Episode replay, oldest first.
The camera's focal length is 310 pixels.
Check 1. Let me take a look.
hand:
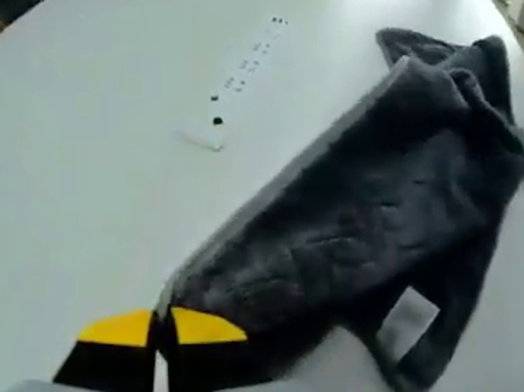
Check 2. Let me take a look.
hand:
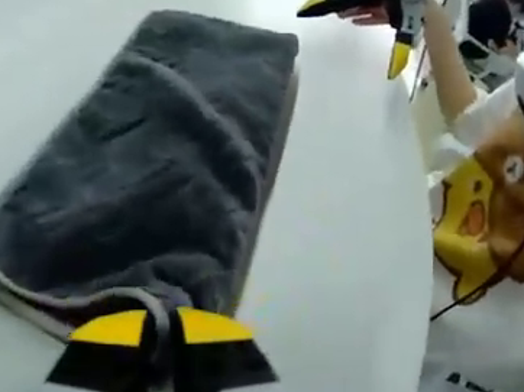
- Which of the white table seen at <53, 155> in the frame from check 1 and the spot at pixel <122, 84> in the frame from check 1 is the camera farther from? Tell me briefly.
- The spot at pixel <122, 84> in the frame from check 1.
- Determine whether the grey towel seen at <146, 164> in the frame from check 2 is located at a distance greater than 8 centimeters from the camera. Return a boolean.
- True
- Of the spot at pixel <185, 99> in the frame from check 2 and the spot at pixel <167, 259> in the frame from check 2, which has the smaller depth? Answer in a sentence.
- The nearer one is the spot at pixel <167, 259> in the frame from check 2.
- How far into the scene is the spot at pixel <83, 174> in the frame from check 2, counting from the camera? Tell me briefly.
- About 17.9 centimeters.
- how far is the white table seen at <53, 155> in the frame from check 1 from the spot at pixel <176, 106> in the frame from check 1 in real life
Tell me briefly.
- Just about 15.0 centimeters.
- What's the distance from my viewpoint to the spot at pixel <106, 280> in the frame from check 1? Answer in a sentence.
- The camera is 21.8 centimeters from the spot at pixel <106, 280> in the frame from check 1.
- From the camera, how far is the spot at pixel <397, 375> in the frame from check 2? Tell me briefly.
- Around 18.3 centimeters.
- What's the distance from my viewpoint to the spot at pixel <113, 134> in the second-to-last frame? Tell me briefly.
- Estimated at 28.9 centimeters.
